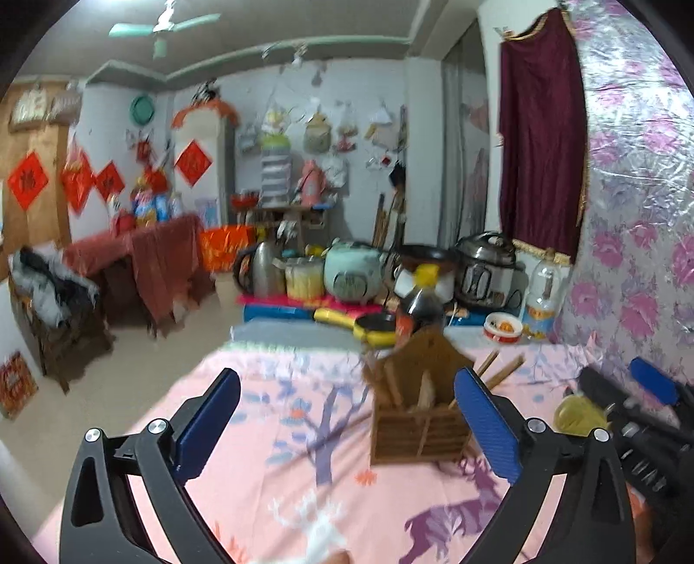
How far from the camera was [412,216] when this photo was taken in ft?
7.15

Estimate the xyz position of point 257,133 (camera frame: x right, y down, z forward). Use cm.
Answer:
(-84.9, -151.0, 205.6)

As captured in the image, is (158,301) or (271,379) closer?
(271,379)

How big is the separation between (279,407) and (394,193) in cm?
219.3

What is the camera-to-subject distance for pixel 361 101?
193.0 cm

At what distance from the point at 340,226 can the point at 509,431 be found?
2.46 metres

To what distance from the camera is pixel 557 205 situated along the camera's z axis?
0.61 meters

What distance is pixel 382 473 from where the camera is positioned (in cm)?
31.7

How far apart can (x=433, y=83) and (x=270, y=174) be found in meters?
1.62

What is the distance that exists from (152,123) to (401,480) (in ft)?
11.10

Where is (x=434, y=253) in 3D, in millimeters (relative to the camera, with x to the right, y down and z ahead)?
(336, -164, 993)

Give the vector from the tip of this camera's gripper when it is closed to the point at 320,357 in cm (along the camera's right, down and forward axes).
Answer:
(-6.4, 11.0, 48.1)

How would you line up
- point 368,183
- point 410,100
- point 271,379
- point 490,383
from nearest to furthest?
point 490,383
point 271,379
point 410,100
point 368,183

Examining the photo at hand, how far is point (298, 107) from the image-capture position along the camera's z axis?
197.9 centimetres

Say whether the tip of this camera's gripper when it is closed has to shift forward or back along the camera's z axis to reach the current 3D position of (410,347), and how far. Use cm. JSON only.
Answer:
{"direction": "forward", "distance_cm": 21.3}

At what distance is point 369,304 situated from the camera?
0.99 meters

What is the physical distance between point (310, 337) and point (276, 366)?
0.20 meters

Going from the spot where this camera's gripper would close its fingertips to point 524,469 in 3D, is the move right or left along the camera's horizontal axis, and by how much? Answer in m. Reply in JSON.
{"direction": "right", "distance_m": 0.048}

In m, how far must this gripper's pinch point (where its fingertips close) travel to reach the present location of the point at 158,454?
0.10

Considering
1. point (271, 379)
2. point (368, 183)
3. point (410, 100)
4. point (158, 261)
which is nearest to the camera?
point (271, 379)

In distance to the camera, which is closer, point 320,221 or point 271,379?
point 271,379

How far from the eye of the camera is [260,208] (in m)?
1.99

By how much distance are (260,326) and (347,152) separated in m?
1.92

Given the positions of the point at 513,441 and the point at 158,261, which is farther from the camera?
the point at 158,261

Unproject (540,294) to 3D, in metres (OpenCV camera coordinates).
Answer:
(0.586, -0.003, 0.663)

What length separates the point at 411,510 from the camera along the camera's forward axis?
9.96 inches

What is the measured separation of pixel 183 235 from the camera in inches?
64.77
